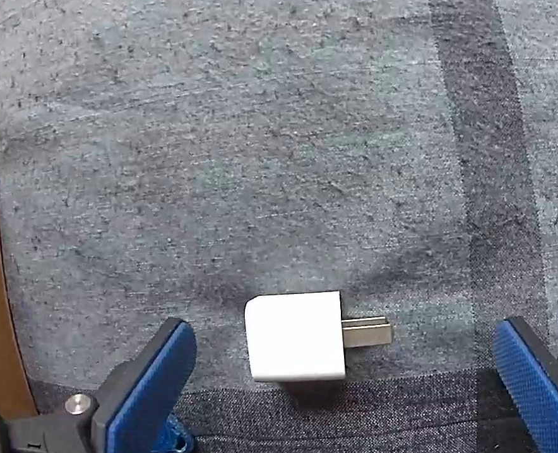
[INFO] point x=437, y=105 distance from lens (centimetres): 12
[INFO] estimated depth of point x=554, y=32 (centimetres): 11
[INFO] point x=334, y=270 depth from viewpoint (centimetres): 13
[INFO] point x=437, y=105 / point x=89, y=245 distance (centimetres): 14
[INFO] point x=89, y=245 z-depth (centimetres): 14
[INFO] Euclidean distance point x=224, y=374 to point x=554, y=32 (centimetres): 19
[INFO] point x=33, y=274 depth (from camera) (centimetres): 15
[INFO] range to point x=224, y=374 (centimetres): 14
